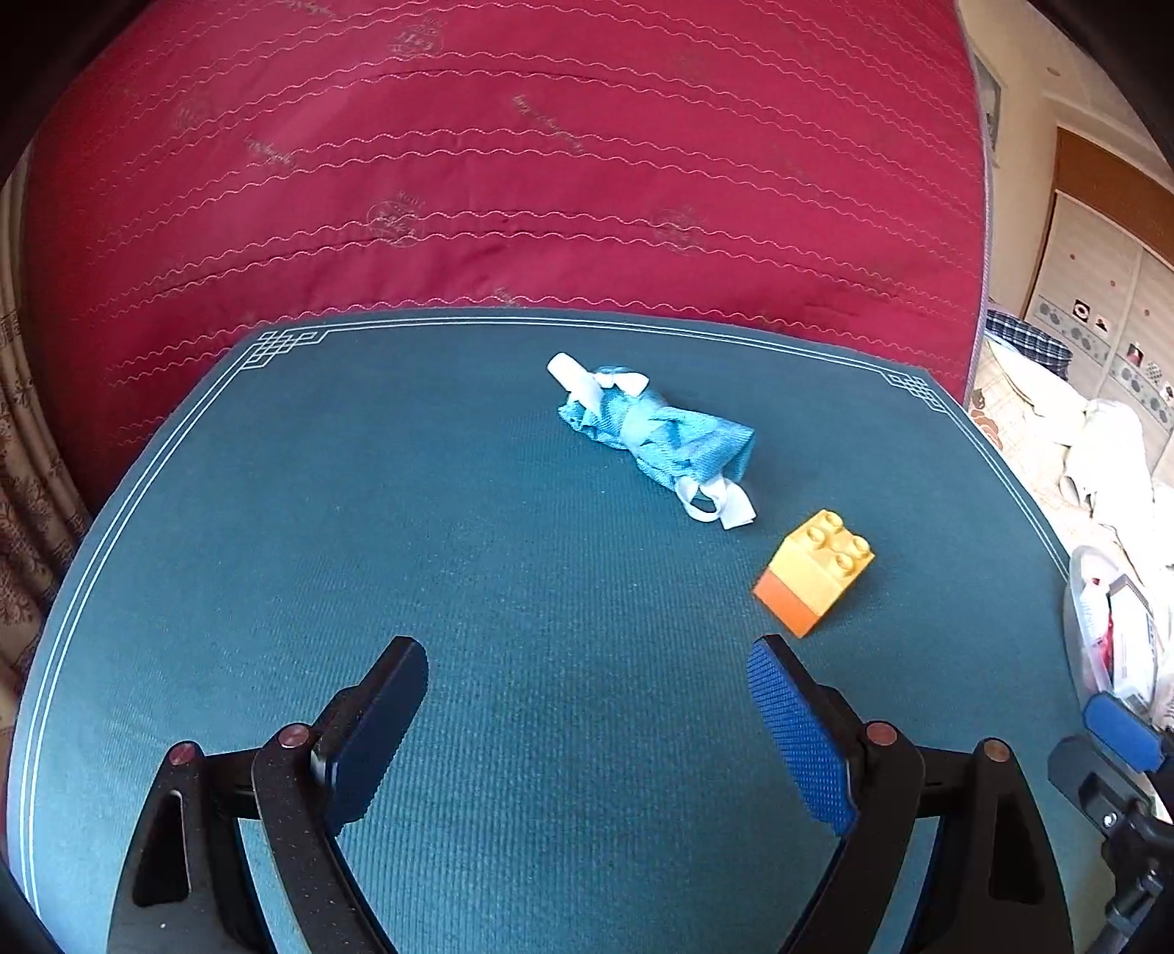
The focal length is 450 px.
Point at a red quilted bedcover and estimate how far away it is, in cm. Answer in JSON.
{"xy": [760, 164], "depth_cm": 39.4}
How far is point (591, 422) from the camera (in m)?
0.225
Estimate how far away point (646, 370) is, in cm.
31.7
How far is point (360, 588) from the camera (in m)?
0.172
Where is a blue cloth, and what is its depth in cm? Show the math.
Pixel: (670, 442)
Opposite edges: (567, 401), (743, 472)
Size in the image = √((743 - 567)² + (472 - 401)²) = 190 px
Real size ≈ 9.4 cm
Distance = focal length · real size / size in the image = 450 · 9.4 / 190 = 22.3 cm
